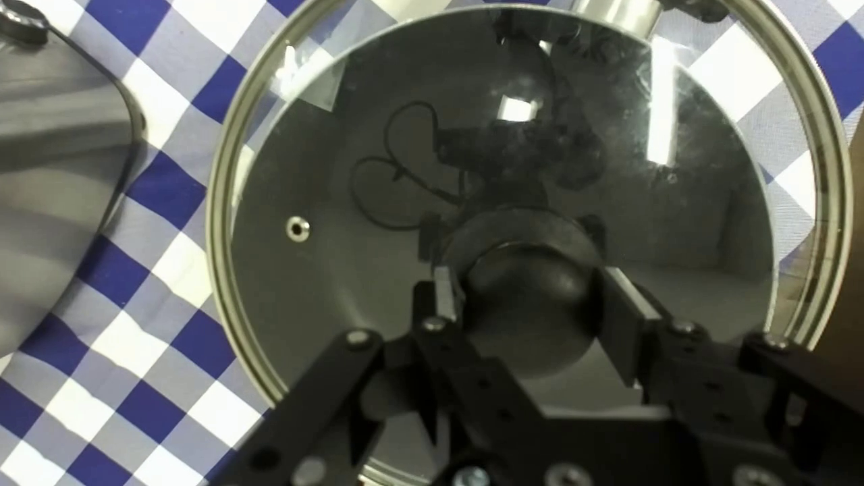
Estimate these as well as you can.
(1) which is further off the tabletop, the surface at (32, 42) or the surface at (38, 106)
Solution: The one that's higher is the surface at (38, 106).
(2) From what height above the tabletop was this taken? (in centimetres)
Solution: The lens's height over the tabletop is 31.8cm.
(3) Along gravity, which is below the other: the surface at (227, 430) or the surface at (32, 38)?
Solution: The one that's lower is the surface at (227, 430).
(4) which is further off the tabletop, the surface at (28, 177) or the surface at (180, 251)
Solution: The one that's higher is the surface at (28, 177).
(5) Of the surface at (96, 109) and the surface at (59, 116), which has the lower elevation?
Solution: The one that's lower is the surface at (96, 109).
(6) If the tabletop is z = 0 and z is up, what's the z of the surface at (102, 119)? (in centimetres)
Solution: The surface at (102, 119) is 3.7cm above the tabletop.
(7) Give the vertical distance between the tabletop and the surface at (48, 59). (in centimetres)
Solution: The surface at (48, 59) is 4.2cm above the tabletop.
